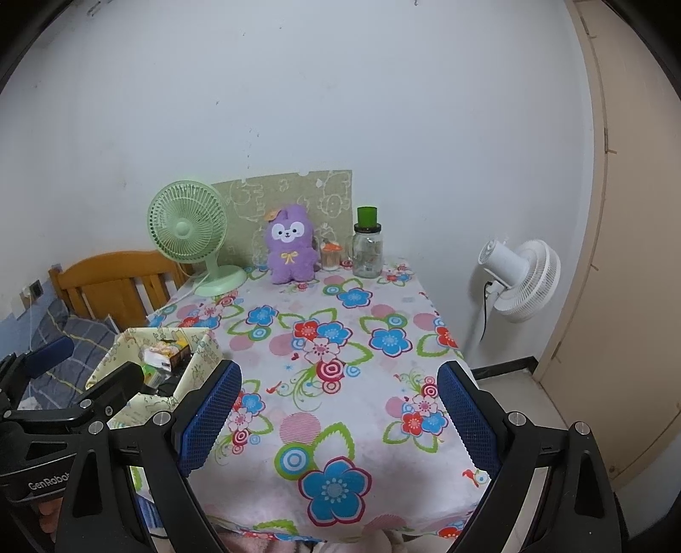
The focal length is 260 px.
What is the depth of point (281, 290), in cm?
67.2
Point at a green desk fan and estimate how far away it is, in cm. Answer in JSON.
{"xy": [187, 214], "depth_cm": 51.8}
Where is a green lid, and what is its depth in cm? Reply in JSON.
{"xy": [367, 215], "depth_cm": 63.9}
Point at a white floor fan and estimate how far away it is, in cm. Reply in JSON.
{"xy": [526, 275], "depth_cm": 65.5}
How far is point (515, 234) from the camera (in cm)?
80.8
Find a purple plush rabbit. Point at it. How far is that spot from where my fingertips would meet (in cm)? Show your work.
Where the fingertips would meet: pixel (340, 363), depth: about 12.9 cm
Purple plush rabbit: pixel (292, 258), depth: about 68.2 cm
Forward = object depth - fingertip depth = 68.2 - 12.9 = 55.3 cm
Right of the fingertips: about -12.3 cm
Down from the fingertips: about -12.3 cm
Total distance = sqrt(forward^2 + right^2 + down^2) = sqrt(55.3^2 + (-12.3)^2 + (-12.3)^2) = 58.0 cm
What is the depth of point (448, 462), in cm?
25.9
